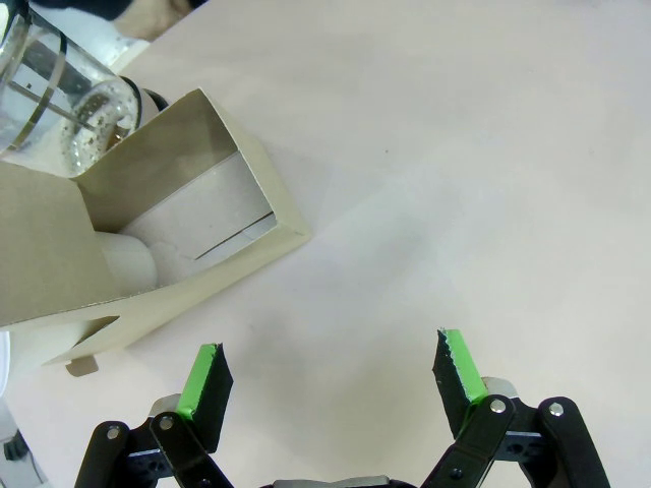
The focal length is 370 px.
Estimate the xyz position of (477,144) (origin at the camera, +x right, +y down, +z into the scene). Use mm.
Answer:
(105, -72, 234)

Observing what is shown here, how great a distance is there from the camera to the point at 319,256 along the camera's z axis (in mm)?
243

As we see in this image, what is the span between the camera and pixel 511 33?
23.5cm

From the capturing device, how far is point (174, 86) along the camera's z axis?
26.8 centimetres

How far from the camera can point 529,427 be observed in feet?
0.27

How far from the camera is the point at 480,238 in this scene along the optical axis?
229 millimetres

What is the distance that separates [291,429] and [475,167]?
221mm

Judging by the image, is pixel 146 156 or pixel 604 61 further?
pixel 604 61

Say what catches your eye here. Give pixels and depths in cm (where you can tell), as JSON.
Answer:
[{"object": "carrier", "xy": [153, 203], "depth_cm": 25.5}, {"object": "glass jug", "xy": [55, 86]}]

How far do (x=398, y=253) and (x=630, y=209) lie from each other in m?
0.19

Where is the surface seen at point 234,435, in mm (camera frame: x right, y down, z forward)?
(-67, 137, 242)

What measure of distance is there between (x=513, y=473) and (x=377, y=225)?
21.1 centimetres

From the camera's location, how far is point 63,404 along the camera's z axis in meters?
0.27

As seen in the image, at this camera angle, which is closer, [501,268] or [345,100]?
[501,268]

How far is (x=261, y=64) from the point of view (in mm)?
259

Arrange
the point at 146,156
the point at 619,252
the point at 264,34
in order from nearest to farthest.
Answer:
1. the point at 146,156
2. the point at 619,252
3. the point at 264,34

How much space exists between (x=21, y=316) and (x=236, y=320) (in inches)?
6.44

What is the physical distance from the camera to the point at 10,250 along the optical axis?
10.0cm
